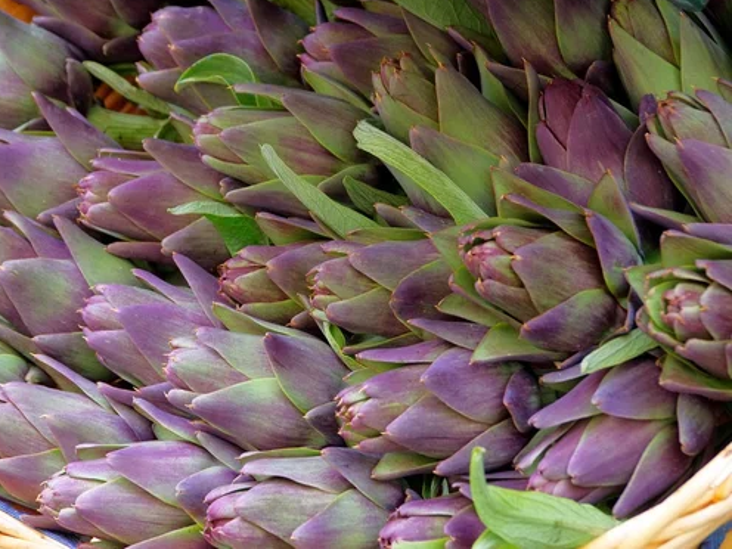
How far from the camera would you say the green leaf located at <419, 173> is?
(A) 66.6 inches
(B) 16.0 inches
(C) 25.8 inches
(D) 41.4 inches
(C) 25.8 inches
